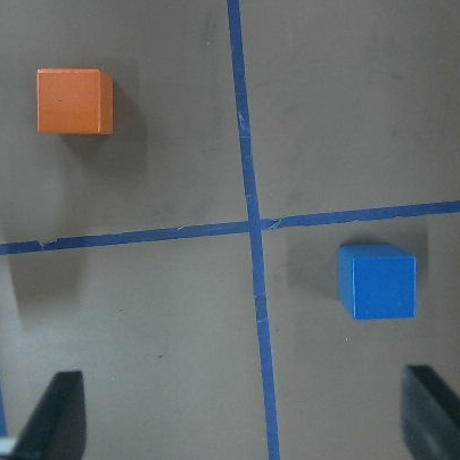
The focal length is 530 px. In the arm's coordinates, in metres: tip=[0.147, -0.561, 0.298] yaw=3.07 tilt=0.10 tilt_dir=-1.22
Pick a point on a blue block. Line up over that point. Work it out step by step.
Blue block: at (376, 272)
Going straight down, the gripper lands at: (229, 249)
Error right in the image ≈ 0.111 m
Error up in the image ≈ -0.014 m
Image right, in the arm's axes = (cos(yaw), sin(yaw)) = (cos(3.07), sin(3.07)) = (-0.997, 0.072)
Image up, in the arm's axes = (-sin(yaw), cos(yaw)) = (-0.072, -0.997)
Move = error right × image right + error up × image up = 0.111 × (-0.997, 0.072) + (-0.014) × (-0.072, -0.997) = (-0.110, 0.022) m
New position = tip + move = (0.147, -0.561) + (-0.110, 0.022) = (0.037, -0.539) m
Length of the move = √((-0.110)² + 0.022²) = 0.112 m
Lined up already (within 0.02 m)? 0.112 ≥ 0.02, so no
